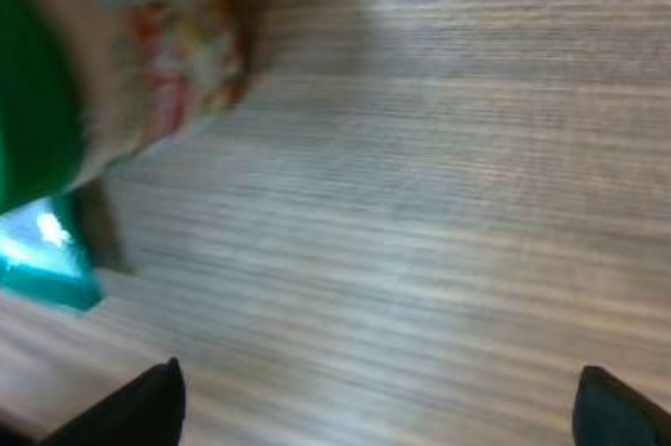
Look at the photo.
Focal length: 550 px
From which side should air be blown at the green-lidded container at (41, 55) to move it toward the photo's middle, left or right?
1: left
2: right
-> 1: left
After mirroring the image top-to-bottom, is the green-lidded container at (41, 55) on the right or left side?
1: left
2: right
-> 1: left
